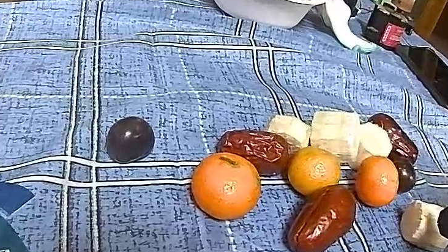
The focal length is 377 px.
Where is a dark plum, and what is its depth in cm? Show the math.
Location: (130, 138)
Opposite edges: (105, 145), (153, 134)
Span in pixels = √((153 - 105)² + (145 - 134)²) = 49 px
Physical span ≈ 2.8 cm
Depth = focal length · physical span / span in pixels = 377 · 2.8 / 49 = 21.5 cm
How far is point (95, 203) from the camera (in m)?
0.19
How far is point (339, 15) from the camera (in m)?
0.44
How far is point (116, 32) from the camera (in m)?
0.32
